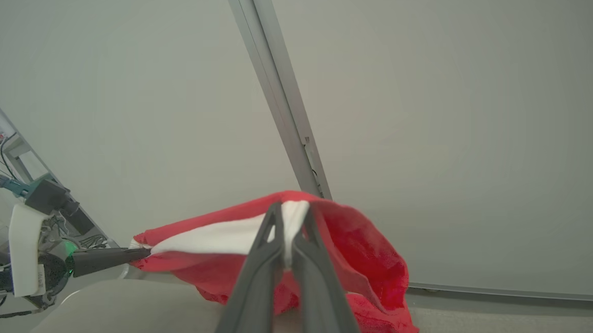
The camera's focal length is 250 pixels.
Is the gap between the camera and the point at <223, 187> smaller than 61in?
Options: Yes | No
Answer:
Yes
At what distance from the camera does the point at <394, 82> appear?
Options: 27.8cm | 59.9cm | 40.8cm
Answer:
40.8cm
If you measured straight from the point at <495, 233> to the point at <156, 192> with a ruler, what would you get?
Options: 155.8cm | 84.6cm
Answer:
84.6cm
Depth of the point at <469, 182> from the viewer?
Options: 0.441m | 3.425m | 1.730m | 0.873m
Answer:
0.441m
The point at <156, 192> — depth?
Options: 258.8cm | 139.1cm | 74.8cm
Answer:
74.8cm
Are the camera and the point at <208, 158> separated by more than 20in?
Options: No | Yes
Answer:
Yes
